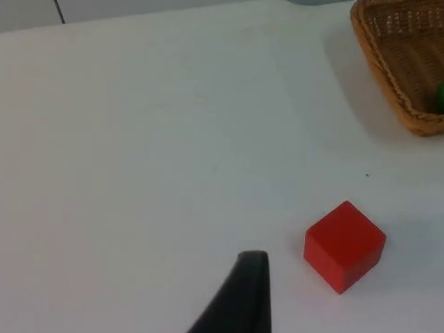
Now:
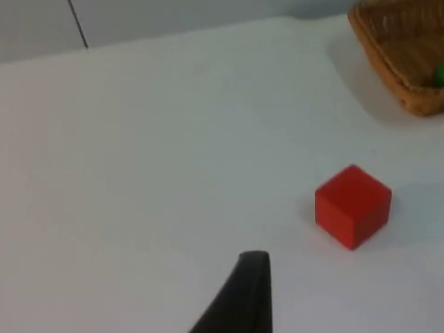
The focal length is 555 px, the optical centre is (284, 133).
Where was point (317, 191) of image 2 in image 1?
[307, 232]
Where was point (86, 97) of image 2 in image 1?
[60, 86]
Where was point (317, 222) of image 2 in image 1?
[305, 258]
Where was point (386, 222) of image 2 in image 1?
[378, 262]
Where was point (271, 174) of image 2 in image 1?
[259, 195]
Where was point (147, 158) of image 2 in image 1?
[125, 167]
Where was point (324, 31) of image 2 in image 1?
[322, 21]
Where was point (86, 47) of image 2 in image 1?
[62, 23]
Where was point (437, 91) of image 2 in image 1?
[440, 117]
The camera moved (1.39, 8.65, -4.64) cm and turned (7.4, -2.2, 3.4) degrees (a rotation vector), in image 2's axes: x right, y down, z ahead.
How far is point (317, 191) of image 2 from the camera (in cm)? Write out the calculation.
Same point in image 1: (307, 232)
Lens distortion: small
Without the rotation = (307, 232) rotated by (-7.4, 2.2, -3.4) degrees = (338, 306)
Disparity in y = 306 - 191 = 115 px
Pixels from centre = 306 - 133 = 173 px
Depth = (focal length × move down - pixels from centre × move ahead) / disparity = (555 × 8.65 - 173 × (-4.64)) / 115 = (4800.75 - (-802.72)) / 115 = 5603.47 / 115 = 48.7 cm
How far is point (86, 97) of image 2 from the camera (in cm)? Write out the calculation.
Same point in image 1: (60, 86)
Lens distortion: small
Without the rotation = (60, 86) rotated by (-7.4, 2.2, -3.4) degrees = (84, 170)
Disparity in y = 170 - 97 = 73 px
Pixels from centre = 170 - 133 = 37 px
Depth = (focal length × move down - pixels from centre × move ahead) / disparity = (555 × 8.65 - 37 × (-4.64)) / 73 = (4800.75 - (-171.68)) / 73 = 4972.43 / 73 = 68.1 cm
